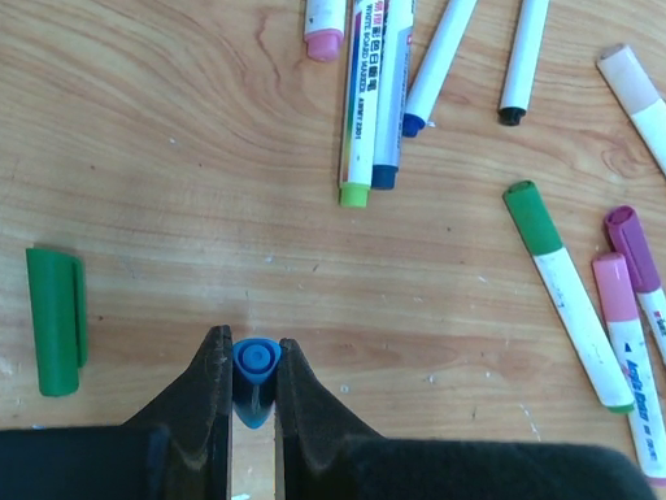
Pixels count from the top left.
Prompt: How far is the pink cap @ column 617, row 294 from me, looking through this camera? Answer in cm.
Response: 22.4 centimetres

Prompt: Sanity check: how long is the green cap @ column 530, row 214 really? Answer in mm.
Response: 32 millimetres

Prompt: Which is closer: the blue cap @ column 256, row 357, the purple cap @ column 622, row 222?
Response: the blue cap

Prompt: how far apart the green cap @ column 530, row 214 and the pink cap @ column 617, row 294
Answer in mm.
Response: 65 millimetres

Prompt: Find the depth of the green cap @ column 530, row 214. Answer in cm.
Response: 20.2 centimetres

